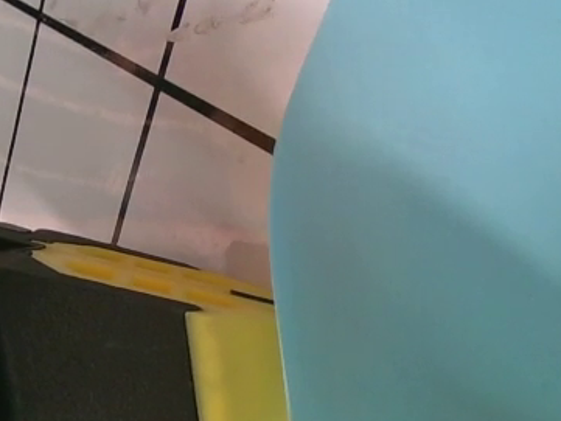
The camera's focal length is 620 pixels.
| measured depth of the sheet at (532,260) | 0.113 m |
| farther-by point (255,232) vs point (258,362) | 0.045 m |
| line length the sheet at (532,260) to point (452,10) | 0.054 m |
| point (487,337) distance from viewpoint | 0.118 m |
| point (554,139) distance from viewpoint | 0.112 m |
